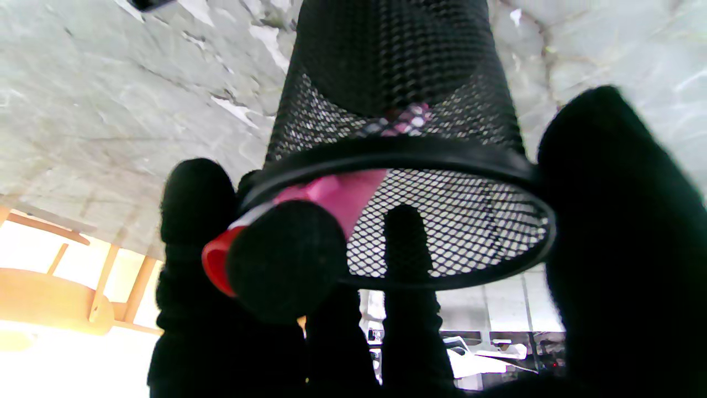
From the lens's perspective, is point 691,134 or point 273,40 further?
point 691,134

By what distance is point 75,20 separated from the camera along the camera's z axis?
0.14m

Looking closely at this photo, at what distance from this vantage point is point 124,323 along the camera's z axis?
0.41 meters

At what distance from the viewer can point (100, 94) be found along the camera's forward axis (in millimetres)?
175

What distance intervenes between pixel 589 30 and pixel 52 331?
52.6 cm

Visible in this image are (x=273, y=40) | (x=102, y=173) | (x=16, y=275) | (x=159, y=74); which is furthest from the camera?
(x=16, y=275)

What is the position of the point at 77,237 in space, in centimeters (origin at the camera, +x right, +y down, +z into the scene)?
(-35.5, 4.8, 39.3)

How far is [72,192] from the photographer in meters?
0.29

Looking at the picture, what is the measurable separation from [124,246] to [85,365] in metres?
0.15

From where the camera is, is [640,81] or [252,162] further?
[252,162]

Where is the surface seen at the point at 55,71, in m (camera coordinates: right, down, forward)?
(-0.160, -0.072, 0.162)

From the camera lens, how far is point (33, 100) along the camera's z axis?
184mm

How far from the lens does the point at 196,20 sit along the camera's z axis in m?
0.13

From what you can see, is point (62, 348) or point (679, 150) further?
point (62, 348)

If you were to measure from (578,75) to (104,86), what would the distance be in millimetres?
249

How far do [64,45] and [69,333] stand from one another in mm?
357

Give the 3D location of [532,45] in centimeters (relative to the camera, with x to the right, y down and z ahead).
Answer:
(8.1, -6.8, 13.0)

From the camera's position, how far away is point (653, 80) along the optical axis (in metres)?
0.14

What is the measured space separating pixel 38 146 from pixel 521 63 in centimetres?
33.0

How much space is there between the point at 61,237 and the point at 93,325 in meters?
0.12

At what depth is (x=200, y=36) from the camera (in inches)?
5.48

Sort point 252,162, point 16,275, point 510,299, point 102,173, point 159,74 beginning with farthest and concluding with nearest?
point 510,299
point 16,275
point 102,173
point 252,162
point 159,74

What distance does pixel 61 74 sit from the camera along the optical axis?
0.539 feet
